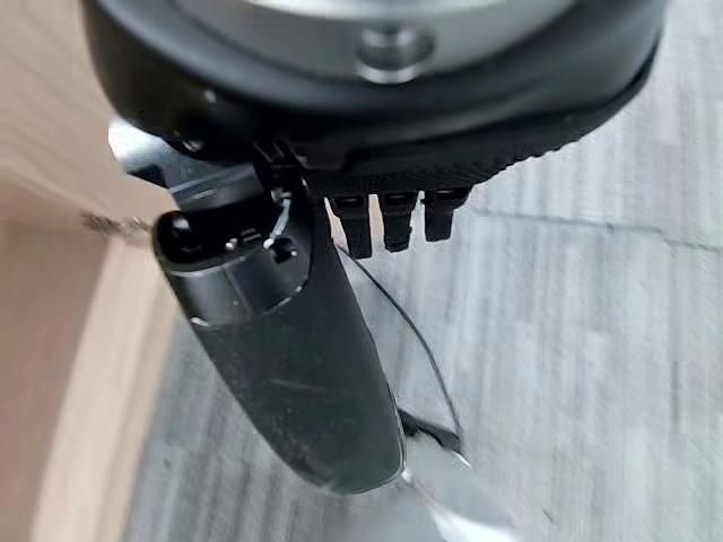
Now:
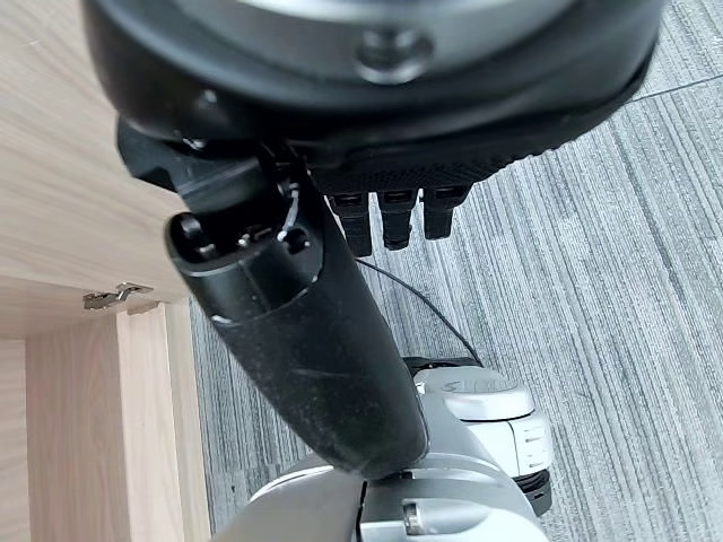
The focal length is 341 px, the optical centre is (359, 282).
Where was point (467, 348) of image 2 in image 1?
[456, 415]
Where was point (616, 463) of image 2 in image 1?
out of view
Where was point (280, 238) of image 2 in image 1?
moved
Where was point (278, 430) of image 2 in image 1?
[234, 420]
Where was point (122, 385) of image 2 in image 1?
[91, 316]
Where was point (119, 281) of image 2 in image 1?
[126, 214]
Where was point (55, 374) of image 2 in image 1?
[23, 274]
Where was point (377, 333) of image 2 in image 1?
on the gripper
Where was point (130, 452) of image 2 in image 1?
[74, 389]
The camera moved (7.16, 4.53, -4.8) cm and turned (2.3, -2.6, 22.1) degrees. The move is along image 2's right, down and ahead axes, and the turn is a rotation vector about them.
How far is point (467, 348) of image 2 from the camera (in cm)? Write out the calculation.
In image 1: (456, 415)
Lens distortion: small
Corrected for the turn = (456, 415) rotated by (-2.3, 2.6, -22.1) degrees = (521, 382)
Shift in x = 521 - 467 = 54 px
Pixels from centre = 521 - 359 = 162 px
Depth = (focal length * move right - pixels from centre * move ahead) / shift = (341 * 7.16 - 162 * (-4.8)) / 54 = (2441.56 - (-777.6)) / 54 = 3219.16 / 54 = 59.6 cm
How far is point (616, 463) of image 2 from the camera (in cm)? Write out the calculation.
In image 1: out of view, so can't triangulate
Depth by eye: about 52.2 cm
